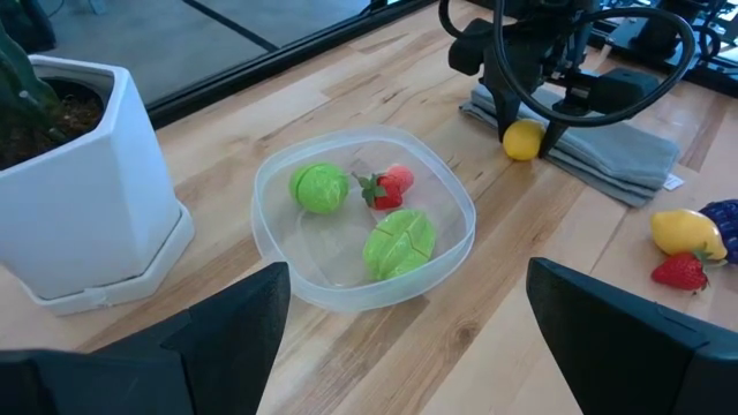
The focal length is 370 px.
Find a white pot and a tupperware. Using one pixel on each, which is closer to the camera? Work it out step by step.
White pot: at (80, 183), depth ≈ 21.6 cm
Tupperware: at (454, 249), depth ≈ 28.2 cm
Compare the depths: 21.6 < 28.2
Closer: white pot
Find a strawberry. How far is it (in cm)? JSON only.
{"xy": [388, 186], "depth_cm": 35.2}
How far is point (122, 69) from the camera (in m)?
0.252
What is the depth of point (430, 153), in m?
0.353
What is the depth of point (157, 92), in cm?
204.5
